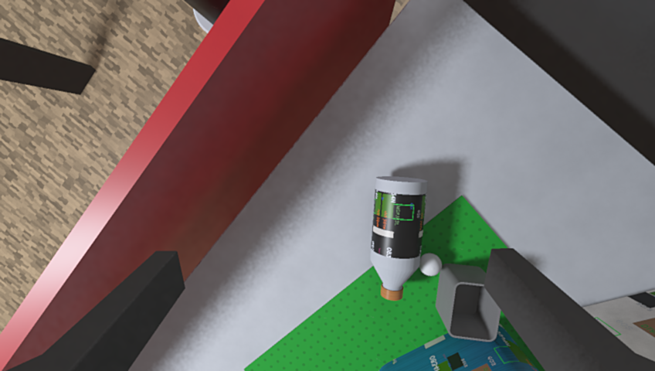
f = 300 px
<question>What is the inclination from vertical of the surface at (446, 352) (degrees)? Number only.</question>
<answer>0</answer>
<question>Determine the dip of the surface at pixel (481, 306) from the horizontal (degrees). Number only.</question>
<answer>90</answer>
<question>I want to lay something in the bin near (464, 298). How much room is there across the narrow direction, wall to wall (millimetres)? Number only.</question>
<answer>55</answer>
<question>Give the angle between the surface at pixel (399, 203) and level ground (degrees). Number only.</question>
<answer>8</answer>
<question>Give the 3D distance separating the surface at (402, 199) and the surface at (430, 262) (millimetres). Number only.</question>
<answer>111</answer>
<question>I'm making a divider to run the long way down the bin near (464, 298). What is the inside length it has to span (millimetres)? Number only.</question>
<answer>71</answer>
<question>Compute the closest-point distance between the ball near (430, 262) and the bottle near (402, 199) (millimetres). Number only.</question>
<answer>8</answer>
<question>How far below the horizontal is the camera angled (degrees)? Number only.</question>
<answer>81</answer>
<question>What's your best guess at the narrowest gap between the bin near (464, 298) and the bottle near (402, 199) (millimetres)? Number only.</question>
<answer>43</answer>
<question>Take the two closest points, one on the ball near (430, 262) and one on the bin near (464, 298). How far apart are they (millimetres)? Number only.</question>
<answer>6</answer>
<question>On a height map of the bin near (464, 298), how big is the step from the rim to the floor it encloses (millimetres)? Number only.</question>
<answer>59</answer>
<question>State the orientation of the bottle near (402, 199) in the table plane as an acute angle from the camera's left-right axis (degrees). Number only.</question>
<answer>87</answer>
